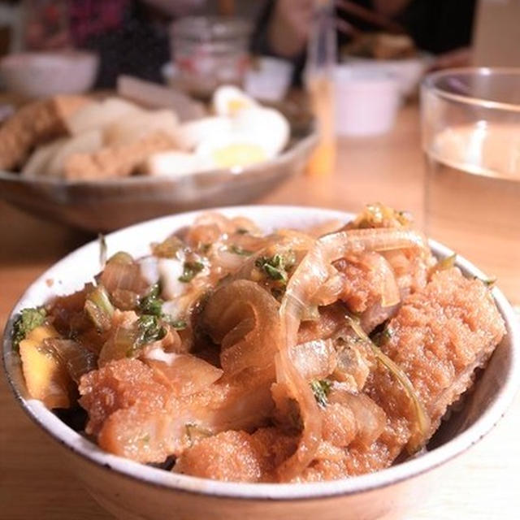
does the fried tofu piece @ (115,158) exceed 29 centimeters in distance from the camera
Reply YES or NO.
YES
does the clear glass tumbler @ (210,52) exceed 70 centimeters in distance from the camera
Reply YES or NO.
YES
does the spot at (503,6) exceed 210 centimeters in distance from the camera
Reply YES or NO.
NO
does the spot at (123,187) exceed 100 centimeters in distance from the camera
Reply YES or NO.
NO
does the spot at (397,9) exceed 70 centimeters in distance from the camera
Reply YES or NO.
YES
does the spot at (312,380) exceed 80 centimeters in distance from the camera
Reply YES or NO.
NO
